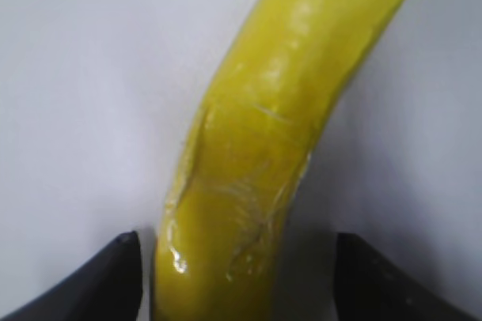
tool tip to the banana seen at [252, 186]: 0.04 metres
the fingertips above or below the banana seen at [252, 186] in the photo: below
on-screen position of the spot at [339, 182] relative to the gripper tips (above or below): above
